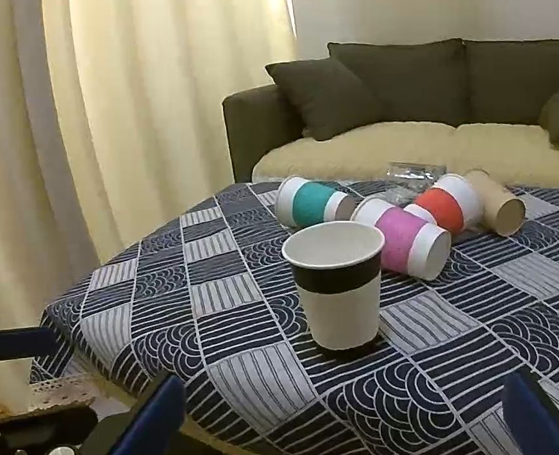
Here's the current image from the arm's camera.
* **camera depth of the point at <110, 131> (cm):** 106.6
* **true distance the point at <543, 410> to the point at <381, 425> (cm):** 19.2
* **the point at <424, 18> depth estimate (cm):** 136.5
* **the point at <381, 425> camera range (cm):** 24.3
* **farther object (the point at <415, 117> | the point at <49, 189>):** point at <415, 117>
* **dist the point at <415, 117> to the point at <393, 21> (cm):** 46.4
* **the point at <424, 18> distance from the point at <110, 131> (cm):** 124.1
